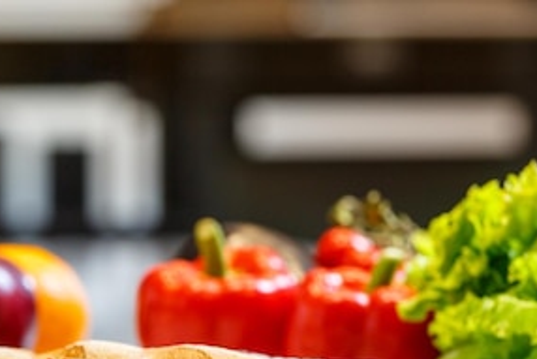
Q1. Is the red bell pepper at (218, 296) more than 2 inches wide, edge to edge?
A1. Yes

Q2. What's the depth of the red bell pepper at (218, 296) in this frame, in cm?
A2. 143 centimetres

